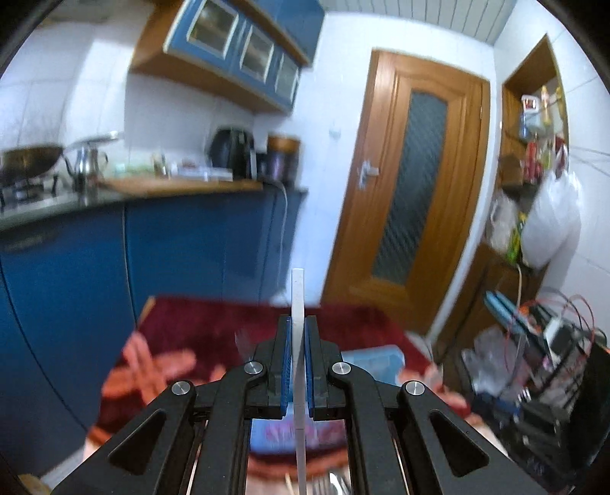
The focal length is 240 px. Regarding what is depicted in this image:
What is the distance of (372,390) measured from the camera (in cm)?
6.6

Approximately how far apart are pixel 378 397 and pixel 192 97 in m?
1.449

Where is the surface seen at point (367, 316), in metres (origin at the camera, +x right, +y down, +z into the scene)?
(0.163, 0.136, 0.545)

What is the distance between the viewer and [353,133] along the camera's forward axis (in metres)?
1.342

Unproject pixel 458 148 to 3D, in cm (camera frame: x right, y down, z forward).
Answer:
(98.0, -69.5, 109.7)

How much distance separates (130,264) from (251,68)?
1084 mm

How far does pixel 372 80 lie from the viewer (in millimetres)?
1121

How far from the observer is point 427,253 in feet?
4.428

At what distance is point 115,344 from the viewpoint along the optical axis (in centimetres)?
52.4

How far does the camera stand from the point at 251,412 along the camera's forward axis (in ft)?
0.212

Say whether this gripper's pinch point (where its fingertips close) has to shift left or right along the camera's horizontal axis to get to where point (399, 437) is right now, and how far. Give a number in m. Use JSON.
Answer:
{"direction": "right", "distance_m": 0.033}

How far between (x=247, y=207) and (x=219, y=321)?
69.8cm

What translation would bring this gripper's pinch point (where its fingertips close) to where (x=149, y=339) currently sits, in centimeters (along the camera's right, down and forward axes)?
(-25.3, 9.8, 19.2)

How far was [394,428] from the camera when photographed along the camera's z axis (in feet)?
0.202

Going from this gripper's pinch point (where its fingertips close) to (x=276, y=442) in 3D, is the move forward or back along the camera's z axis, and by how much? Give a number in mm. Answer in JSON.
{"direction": "forward", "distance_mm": 71}

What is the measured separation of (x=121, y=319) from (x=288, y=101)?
5.097 feet

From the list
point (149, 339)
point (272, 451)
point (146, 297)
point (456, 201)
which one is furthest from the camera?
point (456, 201)

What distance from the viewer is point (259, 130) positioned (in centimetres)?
156.3

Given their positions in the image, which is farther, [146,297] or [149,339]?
[146,297]

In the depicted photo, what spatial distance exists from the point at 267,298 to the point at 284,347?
1.511 meters

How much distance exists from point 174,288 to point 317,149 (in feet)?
4.083

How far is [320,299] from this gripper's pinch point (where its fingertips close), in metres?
1.631

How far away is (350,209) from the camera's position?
1.402 metres

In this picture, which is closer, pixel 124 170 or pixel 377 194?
pixel 124 170

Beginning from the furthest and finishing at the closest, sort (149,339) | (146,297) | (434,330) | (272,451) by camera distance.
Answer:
(434,330) → (146,297) → (149,339) → (272,451)

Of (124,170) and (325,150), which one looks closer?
(124,170)

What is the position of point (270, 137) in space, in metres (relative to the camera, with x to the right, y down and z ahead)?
(-0.188, -0.775, 1.333)
